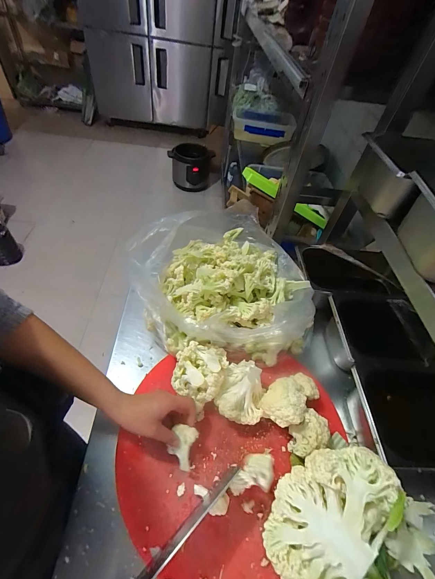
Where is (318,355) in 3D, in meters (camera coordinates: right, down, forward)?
(0.242, 0.157, 0.647)

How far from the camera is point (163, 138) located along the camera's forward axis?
241.2cm

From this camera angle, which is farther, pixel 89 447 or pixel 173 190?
pixel 173 190

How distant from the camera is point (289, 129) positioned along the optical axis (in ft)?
4.564

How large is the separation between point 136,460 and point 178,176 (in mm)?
1995

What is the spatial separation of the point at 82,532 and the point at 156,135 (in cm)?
270.7

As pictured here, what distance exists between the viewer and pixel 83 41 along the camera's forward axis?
2054mm

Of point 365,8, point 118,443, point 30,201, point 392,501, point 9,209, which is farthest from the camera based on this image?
point 30,201

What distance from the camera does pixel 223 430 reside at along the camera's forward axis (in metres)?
0.494

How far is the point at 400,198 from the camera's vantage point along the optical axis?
0.452m

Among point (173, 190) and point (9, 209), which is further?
point (173, 190)

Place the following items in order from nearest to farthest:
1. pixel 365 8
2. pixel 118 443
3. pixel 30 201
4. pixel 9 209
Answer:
1. pixel 118 443
2. pixel 365 8
3. pixel 9 209
4. pixel 30 201

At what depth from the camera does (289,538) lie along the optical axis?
0.362 metres

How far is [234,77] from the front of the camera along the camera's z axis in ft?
7.100

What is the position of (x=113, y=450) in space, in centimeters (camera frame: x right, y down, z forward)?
(-18.1, 28.2, 47.1)

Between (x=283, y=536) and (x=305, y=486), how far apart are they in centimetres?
6.7

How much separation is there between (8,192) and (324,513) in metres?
2.871

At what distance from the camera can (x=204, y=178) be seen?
6.920 feet

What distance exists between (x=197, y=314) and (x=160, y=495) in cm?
30.4

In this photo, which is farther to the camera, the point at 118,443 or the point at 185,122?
the point at 185,122

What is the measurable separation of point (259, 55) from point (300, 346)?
5.910 ft

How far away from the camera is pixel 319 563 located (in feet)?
1.119

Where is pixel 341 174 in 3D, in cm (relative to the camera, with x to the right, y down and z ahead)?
(58.2, -54.0, 126.8)
